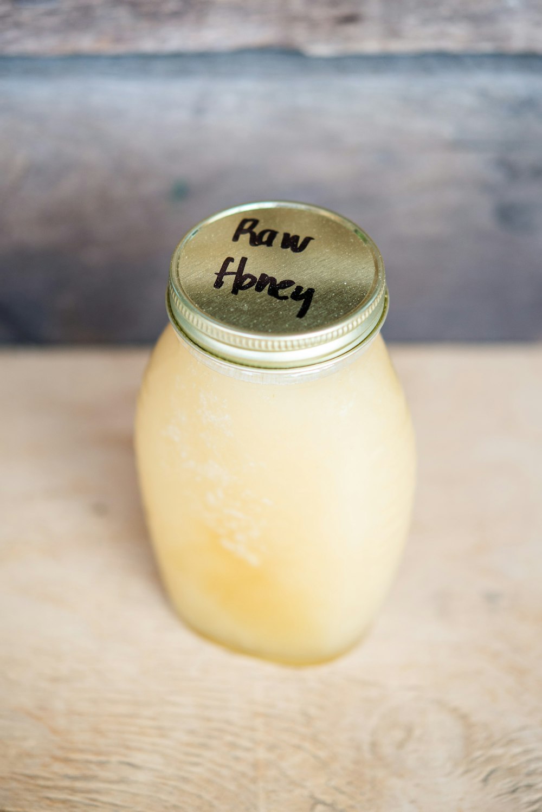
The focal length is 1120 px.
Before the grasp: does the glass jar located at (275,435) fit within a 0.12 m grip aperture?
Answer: Yes
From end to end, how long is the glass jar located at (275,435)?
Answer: 0.159 m
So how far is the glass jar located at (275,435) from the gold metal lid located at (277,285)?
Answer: 0.050 m
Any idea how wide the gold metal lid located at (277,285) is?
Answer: 0.072 m
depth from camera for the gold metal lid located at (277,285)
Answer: 0.371 m
